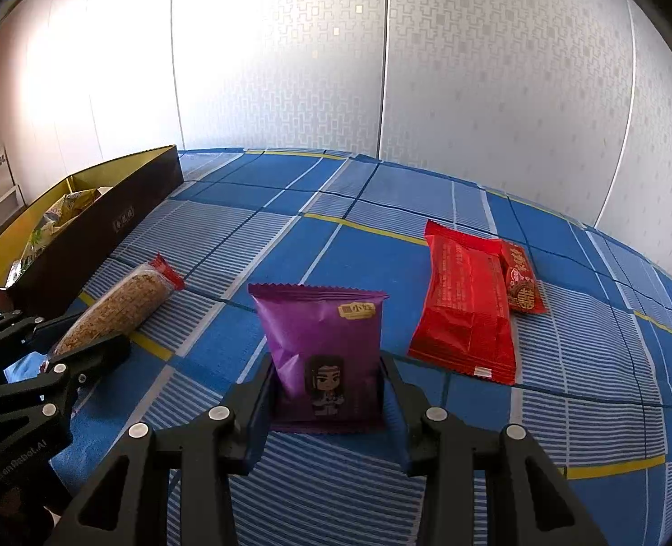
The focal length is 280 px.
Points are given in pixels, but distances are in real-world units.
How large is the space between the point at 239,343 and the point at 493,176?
0.393m

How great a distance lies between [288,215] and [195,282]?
101mm

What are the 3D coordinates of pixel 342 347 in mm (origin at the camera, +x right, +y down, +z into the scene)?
(2, 26, 96)

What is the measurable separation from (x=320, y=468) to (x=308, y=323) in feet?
0.194

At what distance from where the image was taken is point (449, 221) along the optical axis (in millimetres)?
239

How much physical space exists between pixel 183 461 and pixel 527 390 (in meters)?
0.156

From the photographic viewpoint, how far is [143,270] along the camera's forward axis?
0.457 ft

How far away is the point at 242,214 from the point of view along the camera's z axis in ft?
0.777

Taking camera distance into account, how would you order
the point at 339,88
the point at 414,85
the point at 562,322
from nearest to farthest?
the point at 562,322 → the point at 414,85 → the point at 339,88

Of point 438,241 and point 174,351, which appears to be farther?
point 438,241

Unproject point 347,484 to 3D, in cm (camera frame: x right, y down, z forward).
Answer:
(0.5, 8.1, 8.4)

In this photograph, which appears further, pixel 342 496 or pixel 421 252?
pixel 421 252

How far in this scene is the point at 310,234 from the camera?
0.210 meters

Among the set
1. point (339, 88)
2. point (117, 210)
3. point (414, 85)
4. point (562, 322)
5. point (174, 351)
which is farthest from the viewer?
point (339, 88)

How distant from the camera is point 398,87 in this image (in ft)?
1.022

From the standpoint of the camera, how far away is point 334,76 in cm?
32.5

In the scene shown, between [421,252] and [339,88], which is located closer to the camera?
[421,252]

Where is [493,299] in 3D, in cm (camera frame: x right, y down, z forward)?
(9.3, 1.5, 14.4)

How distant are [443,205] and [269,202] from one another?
0.567ft

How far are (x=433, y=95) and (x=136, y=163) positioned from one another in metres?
0.423

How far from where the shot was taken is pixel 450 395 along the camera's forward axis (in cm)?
11.4

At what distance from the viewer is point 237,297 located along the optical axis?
0.158 m

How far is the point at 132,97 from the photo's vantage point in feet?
1.328
